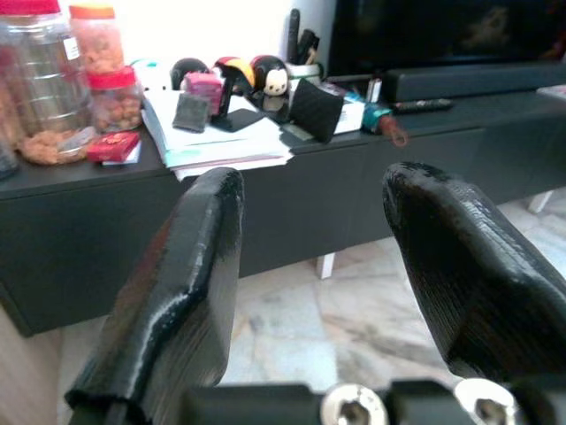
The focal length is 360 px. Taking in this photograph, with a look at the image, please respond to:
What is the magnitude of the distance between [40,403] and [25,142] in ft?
1.712

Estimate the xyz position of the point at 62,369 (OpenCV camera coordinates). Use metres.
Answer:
(-0.522, 0.394, 0.867)

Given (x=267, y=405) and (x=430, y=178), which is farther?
(x=430, y=178)

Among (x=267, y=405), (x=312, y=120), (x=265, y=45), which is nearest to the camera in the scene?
(x=267, y=405)

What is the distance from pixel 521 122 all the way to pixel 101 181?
3.412 ft

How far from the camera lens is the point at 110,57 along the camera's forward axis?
71.7cm

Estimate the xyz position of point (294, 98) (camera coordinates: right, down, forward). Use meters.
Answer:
(0.033, -0.250, 0.845)

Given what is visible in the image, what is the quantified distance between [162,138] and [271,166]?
216mm

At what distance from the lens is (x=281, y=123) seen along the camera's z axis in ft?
2.768

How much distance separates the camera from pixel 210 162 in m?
0.645

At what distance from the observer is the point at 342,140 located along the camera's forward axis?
2.601ft

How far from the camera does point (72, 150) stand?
0.662m

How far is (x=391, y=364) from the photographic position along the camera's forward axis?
3.116 feet

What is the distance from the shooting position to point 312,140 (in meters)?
0.788

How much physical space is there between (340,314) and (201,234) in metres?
1.071

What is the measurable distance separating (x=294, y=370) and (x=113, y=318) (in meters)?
0.945

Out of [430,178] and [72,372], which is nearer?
[430,178]

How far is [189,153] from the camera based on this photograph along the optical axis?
63.4 centimetres

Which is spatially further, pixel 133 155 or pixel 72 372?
pixel 72 372

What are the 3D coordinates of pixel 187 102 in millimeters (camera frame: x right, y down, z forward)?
(-173, -192, 671)

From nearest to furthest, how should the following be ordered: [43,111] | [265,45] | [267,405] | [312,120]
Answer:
[267,405], [43,111], [312,120], [265,45]

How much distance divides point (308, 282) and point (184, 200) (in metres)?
1.122

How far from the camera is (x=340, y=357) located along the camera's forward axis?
0.955 m
